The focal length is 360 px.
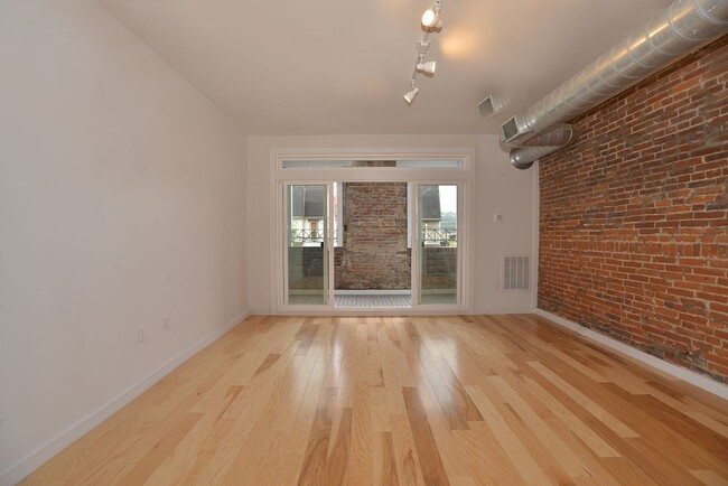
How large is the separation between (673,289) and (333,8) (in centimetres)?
339

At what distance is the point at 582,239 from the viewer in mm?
4145

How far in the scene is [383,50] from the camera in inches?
112

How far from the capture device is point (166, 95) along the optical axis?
10.1 feet

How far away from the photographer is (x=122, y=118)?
251cm

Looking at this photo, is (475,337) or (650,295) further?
(475,337)

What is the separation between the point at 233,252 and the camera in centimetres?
466

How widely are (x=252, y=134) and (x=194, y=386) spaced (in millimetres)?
3579

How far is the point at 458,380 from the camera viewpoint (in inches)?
113

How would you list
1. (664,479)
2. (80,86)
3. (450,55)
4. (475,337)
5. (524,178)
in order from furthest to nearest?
(524,178)
(475,337)
(450,55)
(80,86)
(664,479)

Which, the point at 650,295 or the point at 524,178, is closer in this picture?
the point at 650,295

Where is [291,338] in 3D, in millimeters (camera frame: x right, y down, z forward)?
(-818, 1084, 4070)

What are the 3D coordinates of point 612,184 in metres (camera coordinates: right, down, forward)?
(2.52, -0.60, 3.64)

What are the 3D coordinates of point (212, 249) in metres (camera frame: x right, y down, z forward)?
(-1.68, 0.07, 3.99)

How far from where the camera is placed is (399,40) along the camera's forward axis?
8.84ft

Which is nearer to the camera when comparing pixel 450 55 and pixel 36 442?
pixel 36 442

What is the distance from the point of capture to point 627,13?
2.39 metres

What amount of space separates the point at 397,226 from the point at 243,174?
3.42m

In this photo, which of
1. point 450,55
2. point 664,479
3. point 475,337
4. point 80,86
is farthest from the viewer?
point 475,337

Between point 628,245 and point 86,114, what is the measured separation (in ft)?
14.6

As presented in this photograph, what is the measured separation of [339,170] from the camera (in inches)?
205

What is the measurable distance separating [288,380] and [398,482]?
143cm

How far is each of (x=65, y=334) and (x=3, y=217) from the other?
0.72 meters
